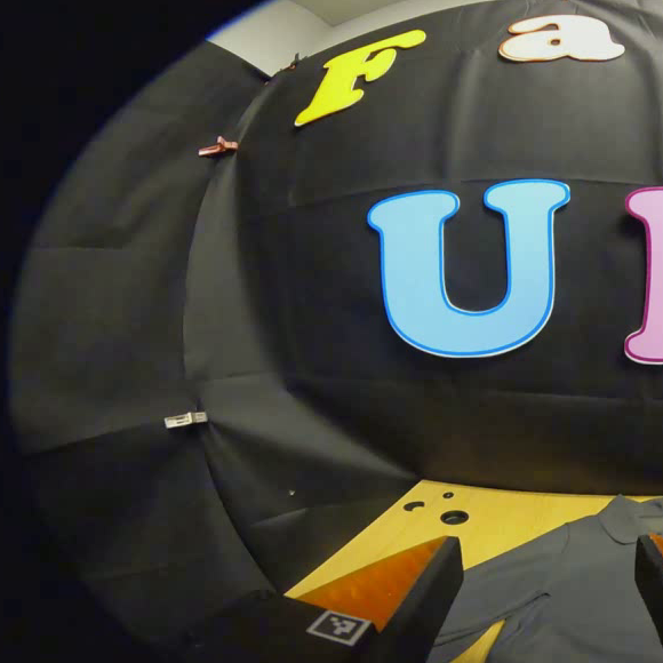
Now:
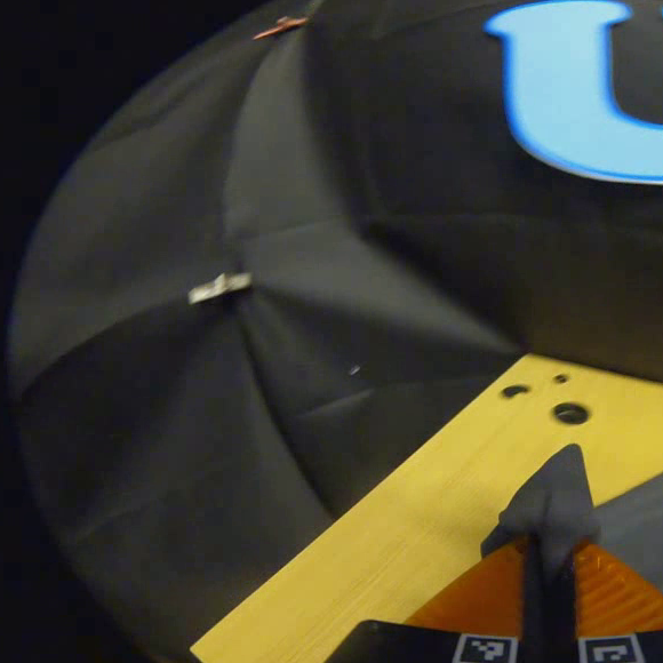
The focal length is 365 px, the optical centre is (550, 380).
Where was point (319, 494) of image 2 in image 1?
[273, 583]
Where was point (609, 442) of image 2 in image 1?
[482, 534]
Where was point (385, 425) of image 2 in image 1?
[319, 536]
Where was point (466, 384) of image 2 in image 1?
[377, 503]
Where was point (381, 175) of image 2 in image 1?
[303, 344]
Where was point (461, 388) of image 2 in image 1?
[373, 506]
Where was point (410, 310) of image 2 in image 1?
[330, 447]
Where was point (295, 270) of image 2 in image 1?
[244, 412]
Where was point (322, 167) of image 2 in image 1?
[260, 330]
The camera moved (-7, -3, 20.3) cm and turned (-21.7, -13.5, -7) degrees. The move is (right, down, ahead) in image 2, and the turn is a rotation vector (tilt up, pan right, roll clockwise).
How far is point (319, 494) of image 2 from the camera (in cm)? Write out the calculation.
In image 1: (273, 583)
Lens distortion: too large to triangulate
Estimated depth ≈ 55.0 cm
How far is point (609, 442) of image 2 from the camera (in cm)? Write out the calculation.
In image 1: (482, 534)
Lens distortion: too large to triangulate
Estimated depth ≈ 44.0 cm
